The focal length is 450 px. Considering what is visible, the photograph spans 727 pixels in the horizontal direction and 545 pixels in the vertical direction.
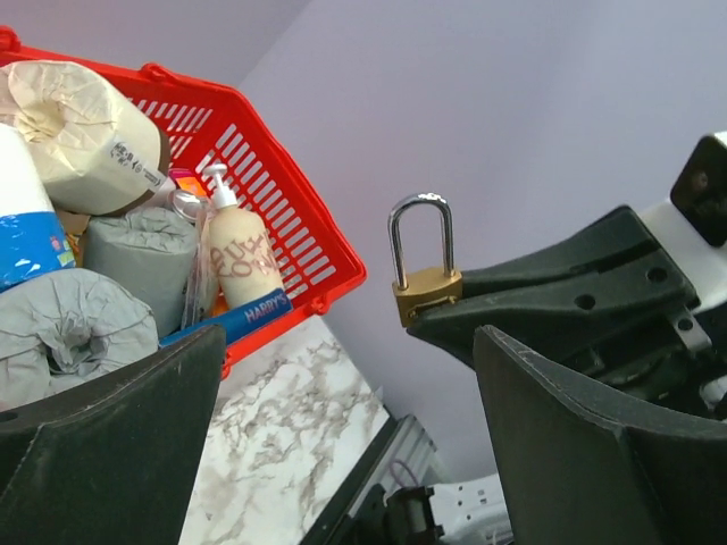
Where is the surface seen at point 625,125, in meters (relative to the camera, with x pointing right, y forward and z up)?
(0.377, 0.642, 0.222)

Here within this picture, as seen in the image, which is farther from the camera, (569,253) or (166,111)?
(166,111)

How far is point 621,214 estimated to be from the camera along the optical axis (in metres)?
0.219

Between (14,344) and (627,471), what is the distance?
0.995 ft

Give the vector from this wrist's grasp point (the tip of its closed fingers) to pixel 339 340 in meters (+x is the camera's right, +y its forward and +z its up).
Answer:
(-0.051, 0.785, -0.111)

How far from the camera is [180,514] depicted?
11.4 cm

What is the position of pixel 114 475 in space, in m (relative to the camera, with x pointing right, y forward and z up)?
(-0.048, 0.084, -0.038)

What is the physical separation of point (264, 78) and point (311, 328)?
49.7 centimetres

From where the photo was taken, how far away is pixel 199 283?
1.542 feet

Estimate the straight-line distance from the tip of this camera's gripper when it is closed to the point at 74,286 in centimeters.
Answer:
22.6

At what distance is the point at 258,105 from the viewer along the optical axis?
2.913ft

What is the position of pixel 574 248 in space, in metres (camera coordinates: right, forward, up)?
(0.102, 0.217, 0.015)

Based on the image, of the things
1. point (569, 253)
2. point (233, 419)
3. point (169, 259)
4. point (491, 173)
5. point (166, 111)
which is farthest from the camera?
point (491, 173)

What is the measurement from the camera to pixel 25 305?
26.0cm

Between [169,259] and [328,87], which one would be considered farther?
[328,87]

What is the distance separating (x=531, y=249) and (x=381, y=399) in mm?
425

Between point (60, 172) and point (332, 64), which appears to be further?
point (332, 64)

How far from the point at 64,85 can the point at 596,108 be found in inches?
26.13

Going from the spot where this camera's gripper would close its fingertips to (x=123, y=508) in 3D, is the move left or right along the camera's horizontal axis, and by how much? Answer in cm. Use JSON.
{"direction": "left", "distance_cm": 4.2}

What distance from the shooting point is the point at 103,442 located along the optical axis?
0.266 ft

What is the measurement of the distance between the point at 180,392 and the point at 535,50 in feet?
2.410

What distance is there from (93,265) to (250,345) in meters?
0.182

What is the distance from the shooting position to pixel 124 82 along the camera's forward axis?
0.451m

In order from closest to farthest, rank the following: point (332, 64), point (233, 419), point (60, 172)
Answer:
point (60, 172)
point (233, 419)
point (332, 64)

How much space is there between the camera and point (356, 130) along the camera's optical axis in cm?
81.5

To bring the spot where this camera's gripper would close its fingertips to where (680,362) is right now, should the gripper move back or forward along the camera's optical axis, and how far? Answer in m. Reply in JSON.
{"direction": "forward", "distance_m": 0.070}

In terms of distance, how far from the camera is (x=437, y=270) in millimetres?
197
